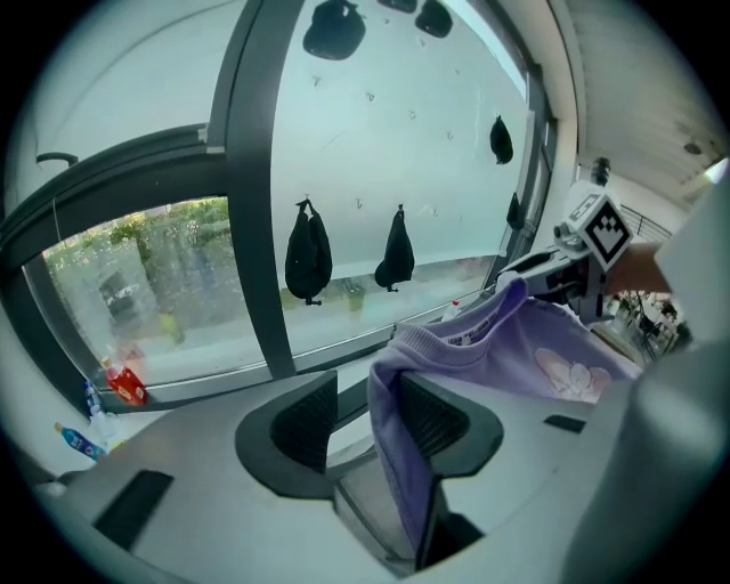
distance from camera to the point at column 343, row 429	46 cm
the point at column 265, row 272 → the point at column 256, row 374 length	43 cm
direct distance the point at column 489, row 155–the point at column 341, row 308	105 cm
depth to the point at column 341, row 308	67 cm
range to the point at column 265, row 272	32 cm
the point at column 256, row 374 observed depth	51 cm
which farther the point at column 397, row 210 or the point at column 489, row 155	the point at column 489, row 155
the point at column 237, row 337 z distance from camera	45 cm
